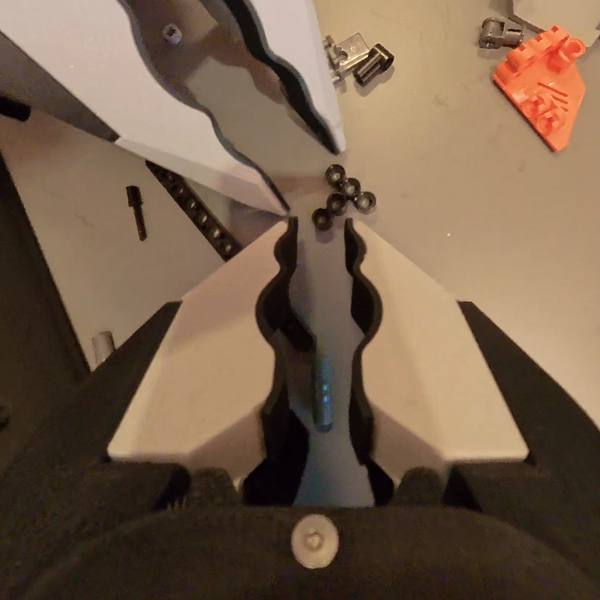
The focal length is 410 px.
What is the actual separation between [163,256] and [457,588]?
0.507 feet

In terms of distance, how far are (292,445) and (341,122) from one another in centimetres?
12.9

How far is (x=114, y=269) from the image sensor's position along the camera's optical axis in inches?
6.98

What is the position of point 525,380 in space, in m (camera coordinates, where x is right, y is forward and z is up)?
(0.042, 0.076, -0.015)

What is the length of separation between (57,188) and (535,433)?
20.1 centimetres

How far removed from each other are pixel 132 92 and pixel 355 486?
14.9 centimetres

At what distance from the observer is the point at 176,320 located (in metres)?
0.090

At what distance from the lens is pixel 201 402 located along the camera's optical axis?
0.241 ft

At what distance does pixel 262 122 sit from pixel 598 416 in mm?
167

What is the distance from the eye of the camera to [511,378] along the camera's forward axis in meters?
0.076

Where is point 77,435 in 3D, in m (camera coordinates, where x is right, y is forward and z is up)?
(-0.036, 0.070, -0.021)

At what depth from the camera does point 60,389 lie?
166 mm

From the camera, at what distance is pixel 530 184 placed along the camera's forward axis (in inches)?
5.68

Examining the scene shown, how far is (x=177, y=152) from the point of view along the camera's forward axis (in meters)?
0.120

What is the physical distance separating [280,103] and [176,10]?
6.8 cm

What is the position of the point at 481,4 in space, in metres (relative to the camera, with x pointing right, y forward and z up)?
(0.072, 0.147, 0.118)

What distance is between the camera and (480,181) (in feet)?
0.485

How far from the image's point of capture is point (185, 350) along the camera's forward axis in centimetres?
8.4
